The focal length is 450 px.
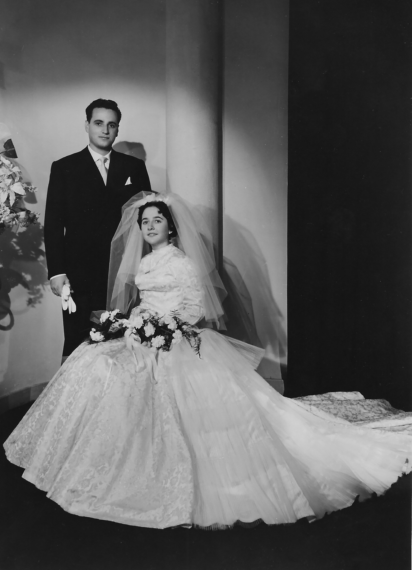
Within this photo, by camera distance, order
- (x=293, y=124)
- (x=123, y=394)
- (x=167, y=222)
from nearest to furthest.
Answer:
(x=123, y=394) < (x=167, y=222) < (x=293, y=124)

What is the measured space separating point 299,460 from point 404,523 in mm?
572

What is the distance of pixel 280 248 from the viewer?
3916 millimetres

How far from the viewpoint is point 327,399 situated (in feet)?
11.1

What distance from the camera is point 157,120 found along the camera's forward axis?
3789 millimetres

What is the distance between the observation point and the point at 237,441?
238 centimetres

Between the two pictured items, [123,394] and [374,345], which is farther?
[374,345]

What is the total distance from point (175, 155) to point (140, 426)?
220 centimetres

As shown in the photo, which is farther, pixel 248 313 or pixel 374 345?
pixel 248 313

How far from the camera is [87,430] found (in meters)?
2.39

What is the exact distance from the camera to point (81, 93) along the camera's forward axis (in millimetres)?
3699

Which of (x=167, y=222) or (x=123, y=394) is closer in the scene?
(x=123, y=394)

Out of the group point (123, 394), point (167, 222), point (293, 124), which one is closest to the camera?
point (123, 394)

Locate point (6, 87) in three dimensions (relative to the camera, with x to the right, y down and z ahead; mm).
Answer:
(-1608, -1595, 3611)

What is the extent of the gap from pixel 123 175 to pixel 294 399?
6.95ft

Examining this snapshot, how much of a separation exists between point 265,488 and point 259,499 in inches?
2.5

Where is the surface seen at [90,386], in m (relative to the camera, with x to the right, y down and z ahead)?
(-0.66, 0.57, 2.54)

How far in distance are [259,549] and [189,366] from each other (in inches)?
38.9

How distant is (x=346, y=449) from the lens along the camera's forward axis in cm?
255

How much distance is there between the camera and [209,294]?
9.68 feet

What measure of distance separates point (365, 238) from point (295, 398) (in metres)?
1.33

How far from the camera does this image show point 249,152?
3.82m

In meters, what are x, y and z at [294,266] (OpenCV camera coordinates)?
(0.76, -0.16, 3.82)
